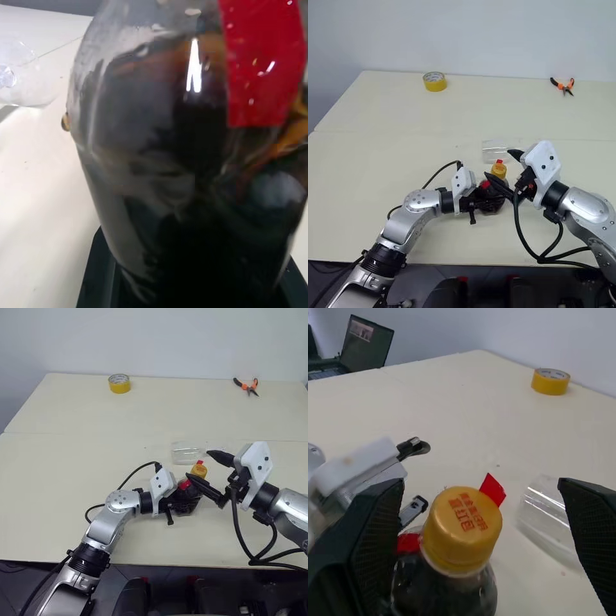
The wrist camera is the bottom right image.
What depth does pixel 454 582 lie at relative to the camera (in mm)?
102

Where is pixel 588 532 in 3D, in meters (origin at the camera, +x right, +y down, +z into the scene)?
(0.041, 0.023, 0.084)

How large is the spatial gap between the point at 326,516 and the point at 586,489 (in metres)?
0.14

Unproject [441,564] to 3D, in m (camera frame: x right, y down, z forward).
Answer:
(-0.008, 0.038, 0.094)

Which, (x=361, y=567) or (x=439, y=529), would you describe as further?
(x=439, y=529)

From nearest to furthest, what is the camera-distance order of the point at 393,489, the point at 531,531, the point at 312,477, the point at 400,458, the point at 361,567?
the point at 361,567 → the point at 393,489 → the point at 312,477 → the point at 400,458 → the point at 531,531

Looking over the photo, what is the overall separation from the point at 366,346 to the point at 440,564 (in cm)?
105.7

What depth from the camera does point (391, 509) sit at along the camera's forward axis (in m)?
0.09

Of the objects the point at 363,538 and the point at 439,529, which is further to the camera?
the point at 439,529

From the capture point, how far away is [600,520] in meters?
0.08

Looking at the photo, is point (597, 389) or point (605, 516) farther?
point (597, 389)

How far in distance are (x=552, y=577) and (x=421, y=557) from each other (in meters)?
0.21

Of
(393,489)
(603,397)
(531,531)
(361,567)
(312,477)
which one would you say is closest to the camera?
(361,567)

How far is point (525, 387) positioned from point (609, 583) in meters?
0.65

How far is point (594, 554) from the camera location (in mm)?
80

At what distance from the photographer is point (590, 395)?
2.159ft

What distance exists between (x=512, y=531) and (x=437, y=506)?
22.5 cm

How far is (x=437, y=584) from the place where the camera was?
0.10 metres

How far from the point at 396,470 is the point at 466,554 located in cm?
7.9

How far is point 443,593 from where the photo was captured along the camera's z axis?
0.10m

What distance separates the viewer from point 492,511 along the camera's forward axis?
9.4cm

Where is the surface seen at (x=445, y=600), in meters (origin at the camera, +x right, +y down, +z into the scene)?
(-0.007, 0.057, 0.104)

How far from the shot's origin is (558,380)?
60.8 cm
